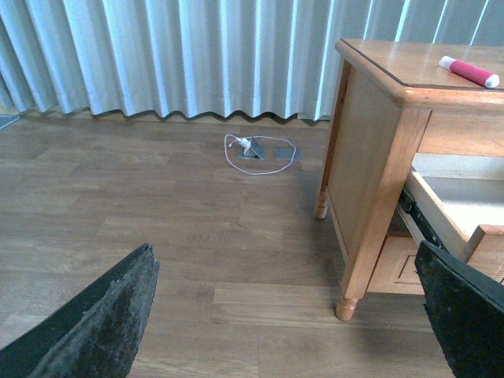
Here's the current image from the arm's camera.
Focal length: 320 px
Measured along the approach axis, the fingertips are short of the marker located at [487, 79] by 31.8 cm.
With the gripper as reference, the marker located at [487, 79] sits to the right.
